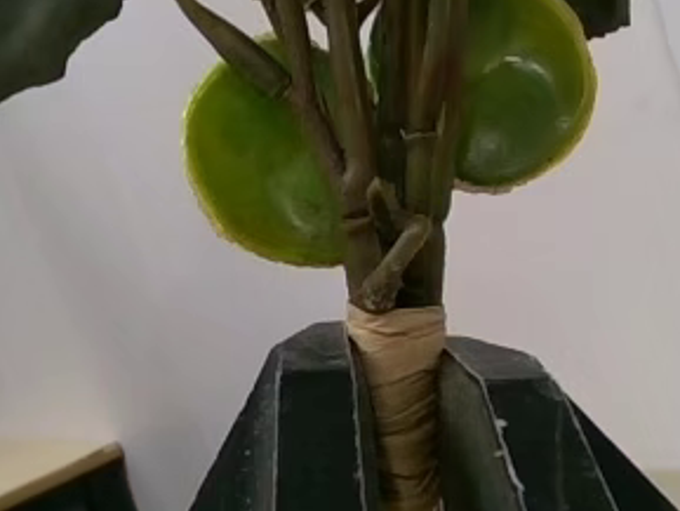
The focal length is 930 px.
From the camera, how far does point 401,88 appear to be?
0.094 metres

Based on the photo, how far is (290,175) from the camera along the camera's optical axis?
0.327ft

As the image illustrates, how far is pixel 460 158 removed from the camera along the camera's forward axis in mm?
100

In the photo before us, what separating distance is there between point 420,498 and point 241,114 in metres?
0.045

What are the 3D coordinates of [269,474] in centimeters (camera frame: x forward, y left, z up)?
(6.9, 0.5, -1.6)

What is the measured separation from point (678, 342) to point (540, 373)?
24.17 inches

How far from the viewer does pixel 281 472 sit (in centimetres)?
6.9

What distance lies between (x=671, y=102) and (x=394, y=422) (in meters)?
0.573

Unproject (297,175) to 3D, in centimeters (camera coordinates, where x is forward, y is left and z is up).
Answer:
(9.9, 0.4, 0.9)

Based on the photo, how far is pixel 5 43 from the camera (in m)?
0.104

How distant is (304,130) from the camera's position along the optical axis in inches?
3.85

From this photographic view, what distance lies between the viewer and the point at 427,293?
0.097 m

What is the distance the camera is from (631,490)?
0.069m

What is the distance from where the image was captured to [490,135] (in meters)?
0.100

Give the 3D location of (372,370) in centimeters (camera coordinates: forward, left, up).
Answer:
(9.3, -0.3, -1.2)
